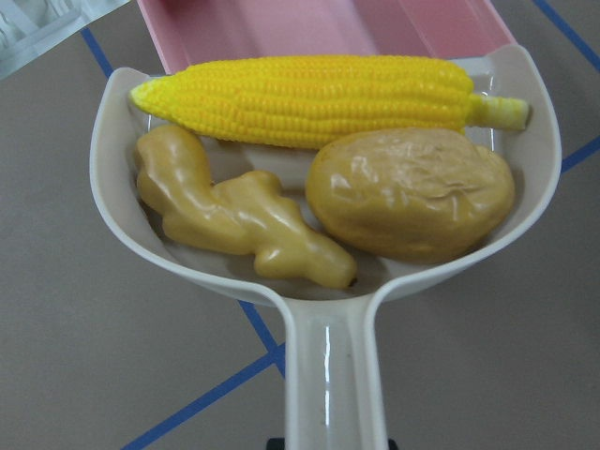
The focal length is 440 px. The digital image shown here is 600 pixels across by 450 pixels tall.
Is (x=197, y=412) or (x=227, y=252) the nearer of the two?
(x=227, y=252)

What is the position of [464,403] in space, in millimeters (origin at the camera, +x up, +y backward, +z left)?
(-144, -356, -134)

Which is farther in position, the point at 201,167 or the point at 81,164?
the point at 81,164

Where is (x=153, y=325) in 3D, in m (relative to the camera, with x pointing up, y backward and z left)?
(-0.088, -0.393, 0.132)

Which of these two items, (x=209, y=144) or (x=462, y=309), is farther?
(x=462, y=309)

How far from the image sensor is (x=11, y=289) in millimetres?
412

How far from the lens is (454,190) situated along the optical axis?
171 mm

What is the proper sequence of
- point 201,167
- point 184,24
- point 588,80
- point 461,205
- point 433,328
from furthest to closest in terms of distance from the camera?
point 184,24, point 588,80, point 433,328, point 201,167, point 461,205

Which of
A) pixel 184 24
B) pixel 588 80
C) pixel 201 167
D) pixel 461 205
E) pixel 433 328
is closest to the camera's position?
pixel 461 205

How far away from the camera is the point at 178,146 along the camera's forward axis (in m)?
0.20

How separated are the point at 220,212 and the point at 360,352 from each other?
3.33 inches

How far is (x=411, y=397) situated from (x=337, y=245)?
9.11 inches

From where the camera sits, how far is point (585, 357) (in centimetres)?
35.4

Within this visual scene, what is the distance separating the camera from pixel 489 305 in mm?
368

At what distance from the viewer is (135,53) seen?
452 millimetres

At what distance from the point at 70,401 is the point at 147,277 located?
127mm

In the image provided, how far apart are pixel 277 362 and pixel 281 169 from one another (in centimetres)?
22.0

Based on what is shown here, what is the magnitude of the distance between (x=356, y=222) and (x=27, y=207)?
38.3 cm

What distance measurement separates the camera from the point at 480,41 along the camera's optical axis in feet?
1.18

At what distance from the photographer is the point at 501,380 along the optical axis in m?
0.36

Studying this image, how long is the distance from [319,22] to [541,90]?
0.27 meters

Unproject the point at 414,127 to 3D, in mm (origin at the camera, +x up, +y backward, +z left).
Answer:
(43, -187, -49)

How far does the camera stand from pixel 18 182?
1.421 ft
